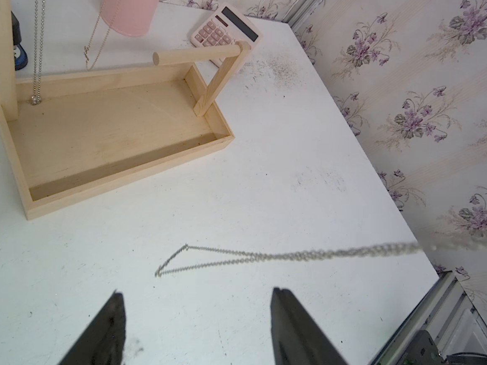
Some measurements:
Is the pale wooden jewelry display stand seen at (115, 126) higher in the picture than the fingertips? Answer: Yes.
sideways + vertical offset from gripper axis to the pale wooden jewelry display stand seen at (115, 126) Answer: It's 12.7 cm to the left and 7.3 cm down.
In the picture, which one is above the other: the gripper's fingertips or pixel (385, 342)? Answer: The gripper's fingertips appear above pixel (385, 342) in the picture.
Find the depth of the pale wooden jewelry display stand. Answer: I'd say 40.6 cm.
